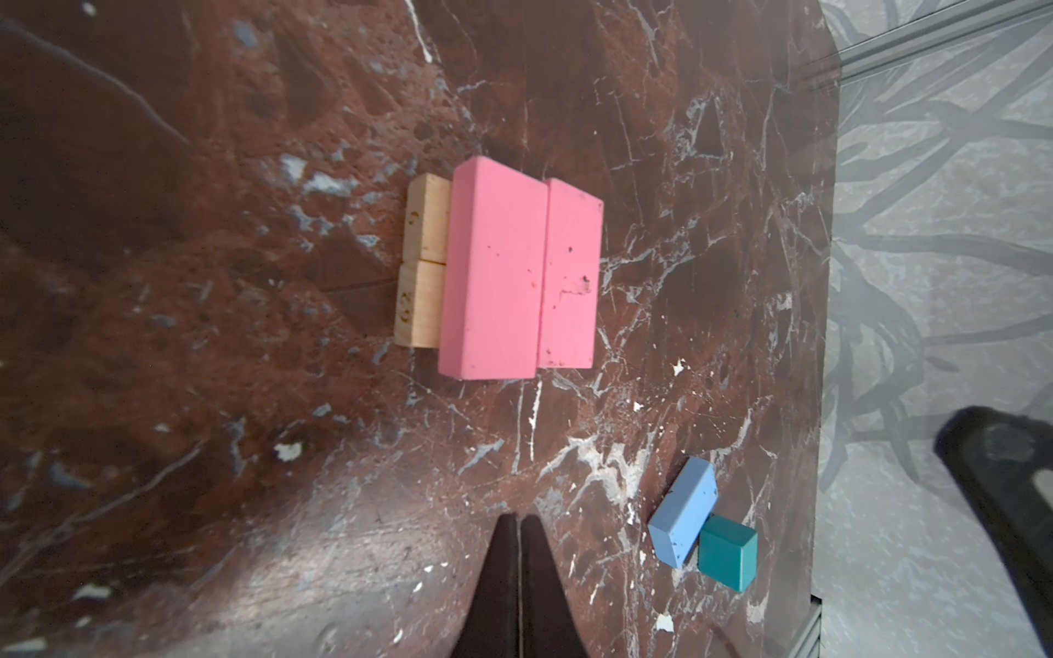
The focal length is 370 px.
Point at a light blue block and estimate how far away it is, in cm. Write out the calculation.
Position in the image: (678, 519)
Edge pixels: (658, 557), (708, 462)
Size in pixels = sqrt((708 - 658)^2 + (557 - 462)^2) = 107 px
Real size: about 6.5 cm
Distance from the camera = focal length * real size / size in pixels = 370 * 6.5 / 107 = 22.5 cm
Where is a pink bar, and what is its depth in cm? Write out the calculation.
Position in the image: (499, 202)
Edge pixels: (446, 266), (542, 272)
Size in pixels = sqrt((542 - 446)^2 + (272 - 266)^2) = 96 px
Real size: about 3.1 cm
Distance from the camera = focal length * real size / size in pixels = 370 * 3.1 / 96 = 11.9 cm
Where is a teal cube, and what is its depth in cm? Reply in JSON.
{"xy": [725, 540], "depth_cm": 25.6}
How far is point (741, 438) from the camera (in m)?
0.319
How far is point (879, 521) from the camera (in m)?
0.494
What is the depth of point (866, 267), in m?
0.522
